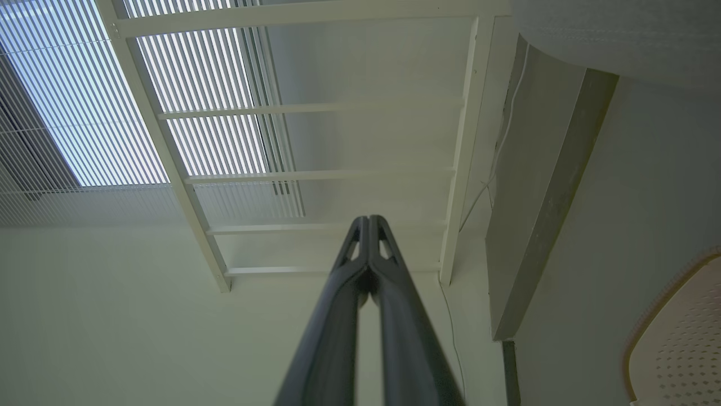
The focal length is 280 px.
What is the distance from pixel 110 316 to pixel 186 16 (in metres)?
1.160

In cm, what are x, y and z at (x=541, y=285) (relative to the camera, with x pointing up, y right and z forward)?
(-24.8, 53.9, 80.8)

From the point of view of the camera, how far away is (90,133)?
1024 mm

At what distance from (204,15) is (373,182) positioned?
70.7cm

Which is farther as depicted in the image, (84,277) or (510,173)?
(84,277)

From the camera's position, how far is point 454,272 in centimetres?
103.0

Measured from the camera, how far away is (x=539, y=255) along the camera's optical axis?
76.0 centimetres

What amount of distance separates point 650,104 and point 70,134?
1.759 metres

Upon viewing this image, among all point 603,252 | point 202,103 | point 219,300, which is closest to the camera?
point 603,252

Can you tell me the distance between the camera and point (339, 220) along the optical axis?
1.143m

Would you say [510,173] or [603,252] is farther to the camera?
[510,173]

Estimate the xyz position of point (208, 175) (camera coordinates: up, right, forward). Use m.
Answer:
(0.085, -0.481, 0.860)

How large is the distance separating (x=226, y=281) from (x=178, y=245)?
0.287 meters

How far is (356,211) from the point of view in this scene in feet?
3.673

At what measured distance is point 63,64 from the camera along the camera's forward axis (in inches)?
34.35

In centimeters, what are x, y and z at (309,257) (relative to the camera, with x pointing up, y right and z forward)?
(-21.3, -19.8, 106.3)

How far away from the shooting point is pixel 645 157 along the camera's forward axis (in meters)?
0.471

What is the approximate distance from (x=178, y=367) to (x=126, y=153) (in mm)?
860

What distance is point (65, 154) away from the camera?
1.079 metres

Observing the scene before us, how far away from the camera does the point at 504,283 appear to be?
883 millimetres

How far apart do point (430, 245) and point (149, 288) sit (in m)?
1.137

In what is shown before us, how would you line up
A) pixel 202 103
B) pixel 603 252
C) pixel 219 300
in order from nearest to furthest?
pixel 603 252 → pixel 202 103 → pixel 219 300

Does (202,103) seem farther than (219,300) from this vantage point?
No
